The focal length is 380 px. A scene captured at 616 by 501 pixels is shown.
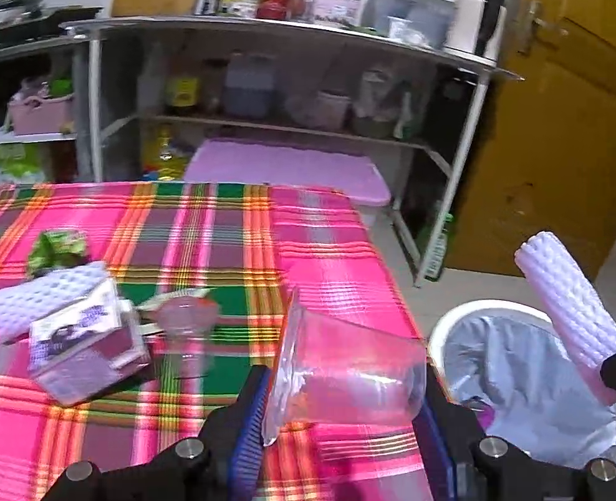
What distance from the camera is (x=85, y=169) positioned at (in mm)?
928

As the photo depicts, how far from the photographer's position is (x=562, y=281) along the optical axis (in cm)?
18.7

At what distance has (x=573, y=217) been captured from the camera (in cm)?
121.1

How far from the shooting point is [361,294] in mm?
331

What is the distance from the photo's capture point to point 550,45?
0.87 metres

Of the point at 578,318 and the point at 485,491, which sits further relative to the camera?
the point at 578,318

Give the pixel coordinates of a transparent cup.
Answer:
(347, 375)

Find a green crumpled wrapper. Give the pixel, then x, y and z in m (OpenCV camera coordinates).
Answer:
[57, 247], at (-0.212, -0.006, 0.274)

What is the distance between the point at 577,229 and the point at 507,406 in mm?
1198

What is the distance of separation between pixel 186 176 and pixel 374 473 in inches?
33.95

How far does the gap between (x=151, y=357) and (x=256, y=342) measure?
0.08 metres

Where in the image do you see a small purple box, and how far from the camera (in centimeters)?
(85, 342), 18.3 centimeters

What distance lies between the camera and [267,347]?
0.876 ft

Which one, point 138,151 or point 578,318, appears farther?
point 138,151

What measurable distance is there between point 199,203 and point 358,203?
1.930 ft

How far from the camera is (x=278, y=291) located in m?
0.32

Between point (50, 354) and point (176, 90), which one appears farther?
point (176, 90)

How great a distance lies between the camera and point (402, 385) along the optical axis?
0.325 feet

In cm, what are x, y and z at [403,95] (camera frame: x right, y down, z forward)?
(30.0, -50.5, 114.5)

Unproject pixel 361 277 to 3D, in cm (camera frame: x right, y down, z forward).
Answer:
(4.9, 2.5, 35.1)
